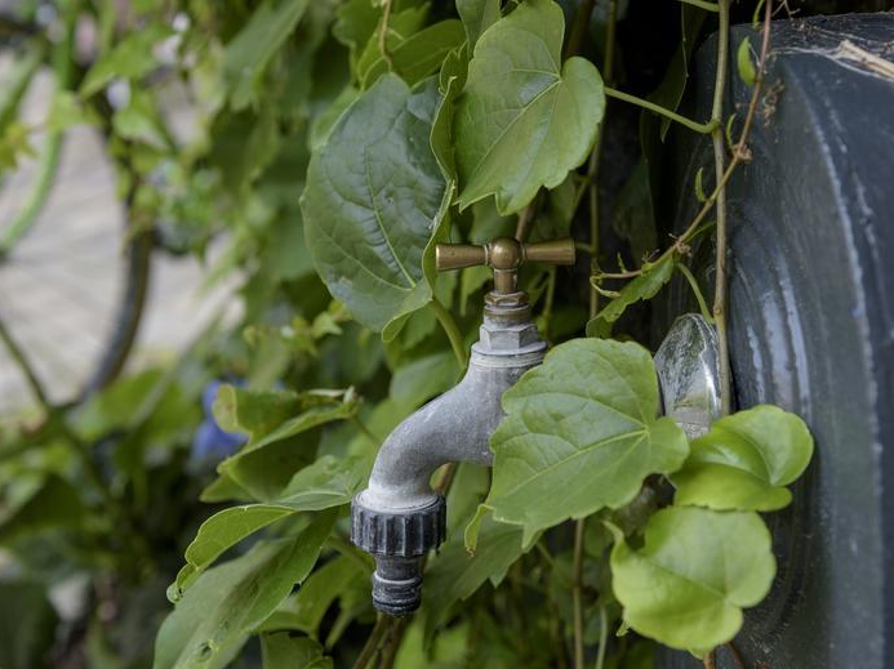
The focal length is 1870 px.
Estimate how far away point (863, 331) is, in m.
0.68
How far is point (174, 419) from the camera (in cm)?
169.0
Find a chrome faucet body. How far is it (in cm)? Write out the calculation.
Location: (435, 445)
Endpoints: (370, 596), (524, 294)
Apparent size = sqrt((524 - 370)**2 + (596 - 294)**2) = 339 px
Real size ~ 14.7 cm
Distance = focal length * real size / apparent size = 1870 * 14.7 / 339 = 81.1 cm
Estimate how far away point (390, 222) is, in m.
0.85
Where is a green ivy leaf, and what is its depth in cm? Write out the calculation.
Location: (378, 204)
Endpoints: (368, 328), (390, 74)
Apparent size = sqrt((390 - 368)**2 + (328 - 74)**2) = 255 px
Real size ~ 11.5 cm
Distance = focal length * real size / apparent size = 1870 * 11.5 / 255 = 84.3 cm
